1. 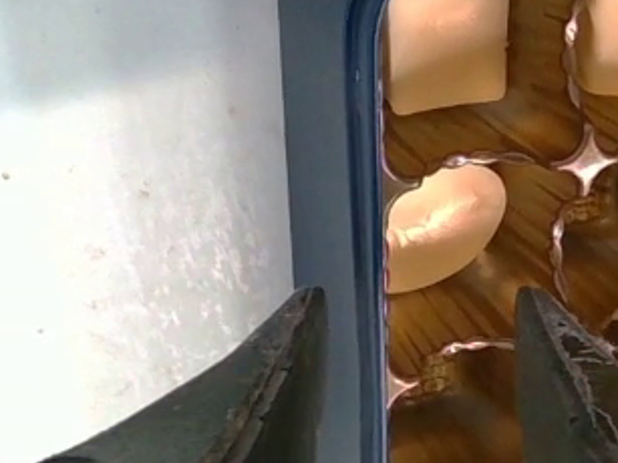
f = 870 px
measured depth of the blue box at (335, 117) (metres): 0.153
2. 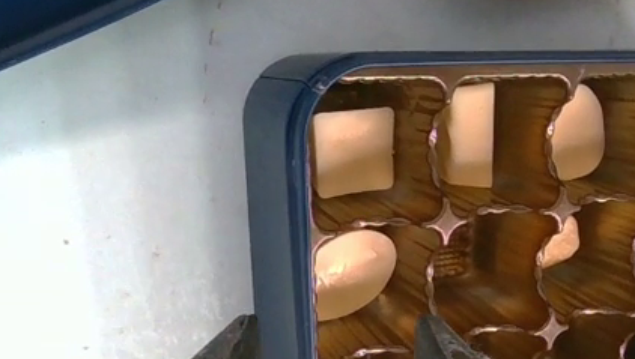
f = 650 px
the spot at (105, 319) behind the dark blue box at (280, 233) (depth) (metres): 0.031
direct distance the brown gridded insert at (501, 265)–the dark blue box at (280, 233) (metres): 0.097
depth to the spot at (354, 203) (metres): 0.210
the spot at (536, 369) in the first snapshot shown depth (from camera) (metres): 0.111
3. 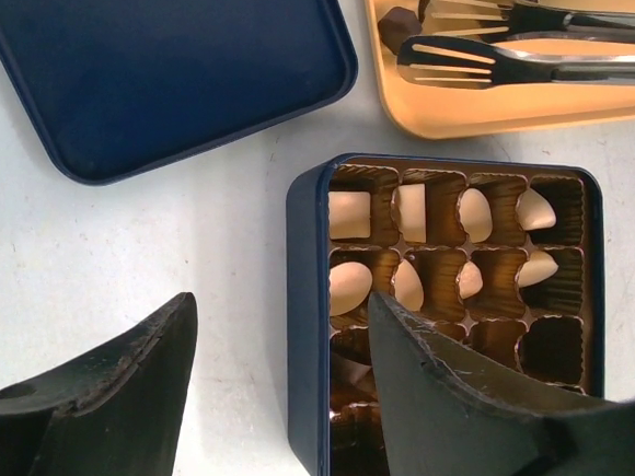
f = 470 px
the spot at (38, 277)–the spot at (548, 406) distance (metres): 0.250
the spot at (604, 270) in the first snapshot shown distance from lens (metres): 0.207
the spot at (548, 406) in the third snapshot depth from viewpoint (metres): 0.062
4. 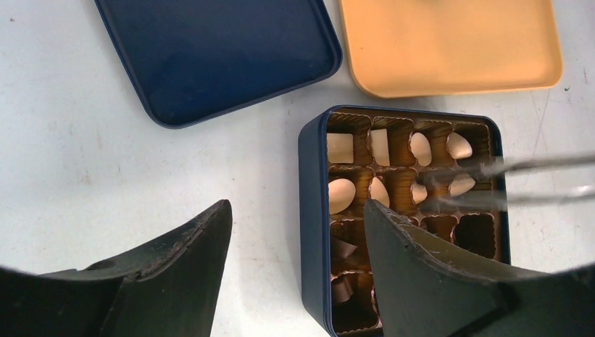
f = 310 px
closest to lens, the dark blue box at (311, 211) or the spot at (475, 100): dark blue box at (311, 211)
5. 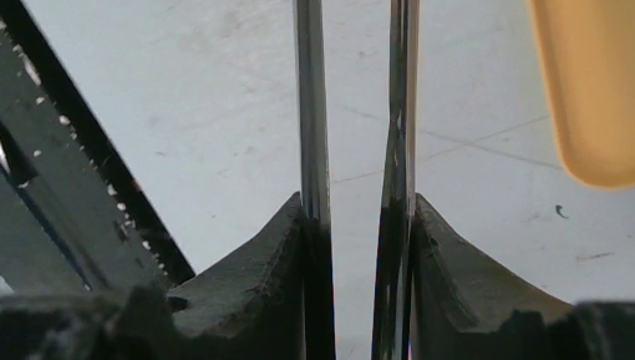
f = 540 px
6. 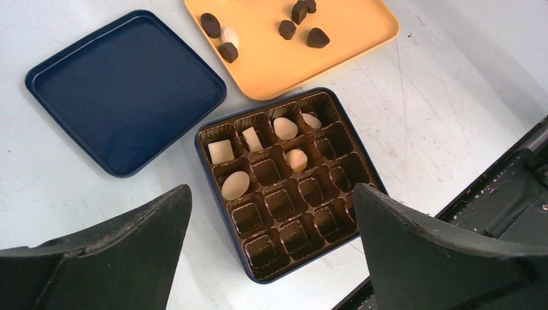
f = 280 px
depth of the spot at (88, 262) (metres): 0.066
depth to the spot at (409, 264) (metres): 0.087
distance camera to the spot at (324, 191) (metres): 0.349
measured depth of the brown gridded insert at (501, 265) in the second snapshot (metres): 0.238
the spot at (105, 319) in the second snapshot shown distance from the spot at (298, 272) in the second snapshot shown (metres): 0.080
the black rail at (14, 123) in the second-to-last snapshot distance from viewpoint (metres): 0.343
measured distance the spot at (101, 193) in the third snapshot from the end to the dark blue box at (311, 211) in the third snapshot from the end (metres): 0.164
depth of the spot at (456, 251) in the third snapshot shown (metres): 0.279
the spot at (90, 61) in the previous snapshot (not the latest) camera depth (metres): 0.316
